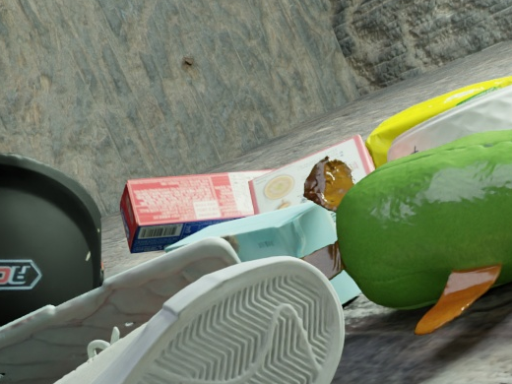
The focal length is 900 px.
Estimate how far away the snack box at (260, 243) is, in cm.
69.5
